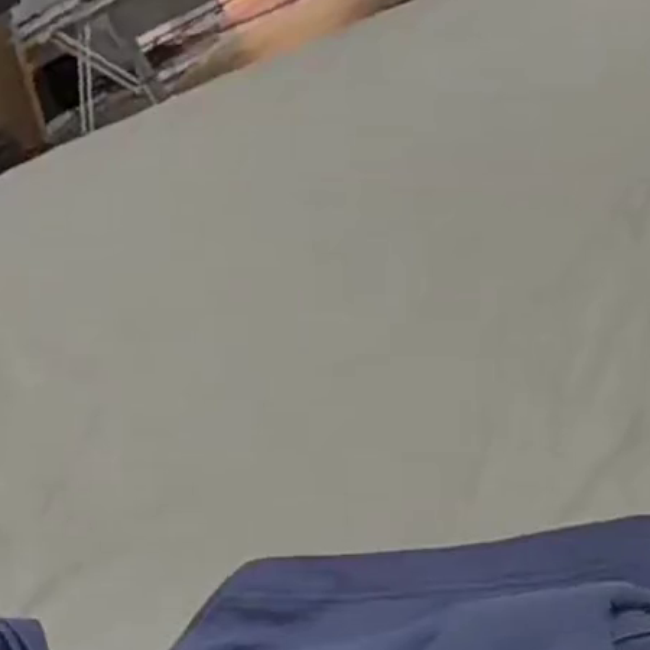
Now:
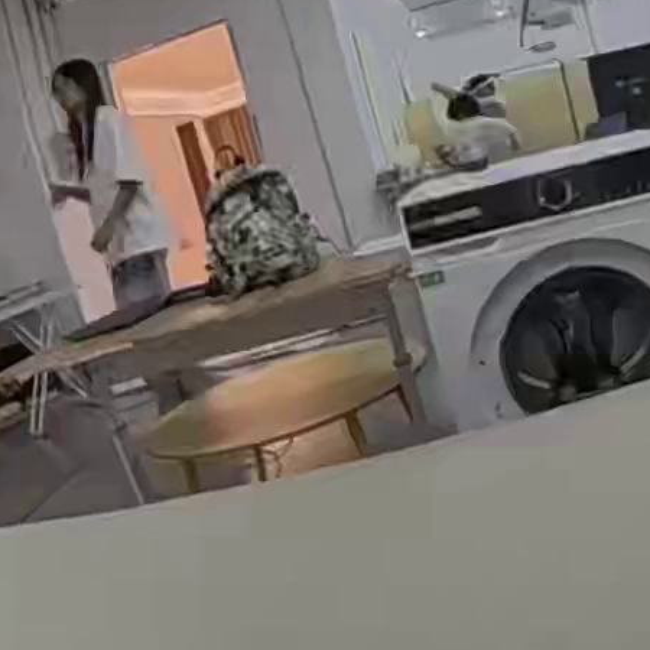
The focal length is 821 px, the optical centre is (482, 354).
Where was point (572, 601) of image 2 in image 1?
[531, 65]
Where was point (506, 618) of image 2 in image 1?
[465, 86]
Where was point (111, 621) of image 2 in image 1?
[114, 182]
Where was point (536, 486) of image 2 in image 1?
[517, 1]
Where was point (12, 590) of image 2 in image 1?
[32, 193]
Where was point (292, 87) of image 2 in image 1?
out of view
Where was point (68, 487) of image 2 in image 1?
hidden
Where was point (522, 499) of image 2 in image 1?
[501, 11]
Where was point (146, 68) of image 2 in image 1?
out of view
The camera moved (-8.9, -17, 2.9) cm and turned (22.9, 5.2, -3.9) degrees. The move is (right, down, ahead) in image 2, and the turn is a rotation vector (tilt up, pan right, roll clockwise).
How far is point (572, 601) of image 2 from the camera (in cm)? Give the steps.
In image 1: (531, 65)
Lens distortion: too large to triangulate
Depth: about 65.9 cm
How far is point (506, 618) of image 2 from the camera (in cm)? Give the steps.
In image 1: (465, 86)
Lens distortion: too large to triangulate
Depth: about 65.5 cm
